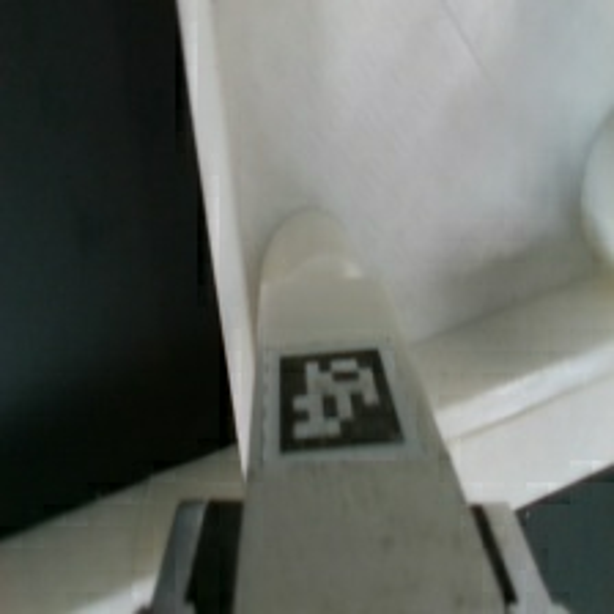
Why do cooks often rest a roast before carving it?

Resting helps the meat keep more of its juices when it is cut.

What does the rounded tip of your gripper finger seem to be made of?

It seems to be made of a smooth, pale plastic or rubber.

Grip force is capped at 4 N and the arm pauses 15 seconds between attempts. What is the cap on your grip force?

My grip force is capped at 4 N.

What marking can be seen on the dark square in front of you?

A blocky, pale pixel pattern

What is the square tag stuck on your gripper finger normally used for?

It is normally read by a camera to identify or track the position of what it is attached to.

Any idea how far the point at (x=390, y=105) is from the spot @ (x=439, y=165)?

Around 2.1cm.

From where this photo was taken, how far away is the point at (x=100, y=574)?

Around 12.8cm.

I wonder if the point at (x=193, y=67) is further away from the camera than the point at (x=596, y=555). True or false?

False.

Depth check: is the point at (x=61, y=58) in front of the spot @ (x=439, y=165) from the camera's point of view? True or false?

True.

